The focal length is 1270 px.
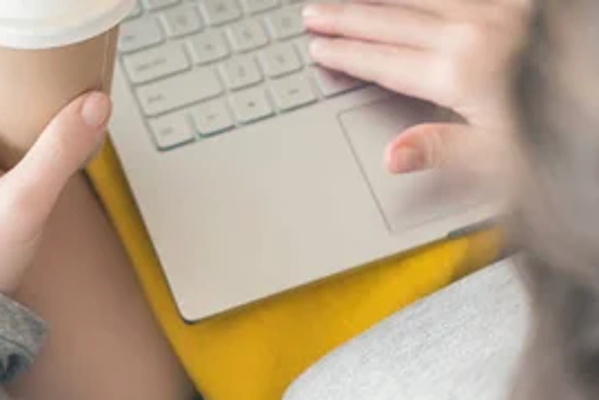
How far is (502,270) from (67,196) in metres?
0.24

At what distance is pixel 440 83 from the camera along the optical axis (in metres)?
0.67

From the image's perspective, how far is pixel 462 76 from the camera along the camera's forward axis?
2.19ft

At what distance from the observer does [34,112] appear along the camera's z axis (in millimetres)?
569

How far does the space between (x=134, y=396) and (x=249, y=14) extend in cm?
23

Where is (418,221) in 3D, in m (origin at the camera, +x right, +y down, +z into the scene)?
(0.06, 0.01, 0.67)

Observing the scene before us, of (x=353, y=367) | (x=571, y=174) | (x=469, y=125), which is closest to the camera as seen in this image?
(x=571, y=174)

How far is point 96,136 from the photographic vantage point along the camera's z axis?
1.89 feet

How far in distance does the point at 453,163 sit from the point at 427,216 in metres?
0.05

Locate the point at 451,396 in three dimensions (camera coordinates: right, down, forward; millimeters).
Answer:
(56, 73, 469)

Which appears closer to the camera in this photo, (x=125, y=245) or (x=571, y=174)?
(x=571, y=174)

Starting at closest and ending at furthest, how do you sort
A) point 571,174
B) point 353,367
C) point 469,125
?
1. point 571,174
2. point 353,367
3. point 469,125

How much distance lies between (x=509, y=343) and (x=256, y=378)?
186 millimetres

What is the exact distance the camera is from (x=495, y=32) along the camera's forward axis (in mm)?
674

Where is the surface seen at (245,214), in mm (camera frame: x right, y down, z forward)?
(-28, 8, 665)

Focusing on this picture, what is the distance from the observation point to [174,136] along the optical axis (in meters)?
0.69

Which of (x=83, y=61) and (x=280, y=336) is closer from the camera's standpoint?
(x=83, y=61)

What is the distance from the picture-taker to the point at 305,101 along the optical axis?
699 millimetres

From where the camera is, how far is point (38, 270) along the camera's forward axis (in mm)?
630

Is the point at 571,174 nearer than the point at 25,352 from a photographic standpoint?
Yes

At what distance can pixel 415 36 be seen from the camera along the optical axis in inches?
26.9

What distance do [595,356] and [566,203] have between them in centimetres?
5

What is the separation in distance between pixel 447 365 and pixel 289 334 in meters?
0.18
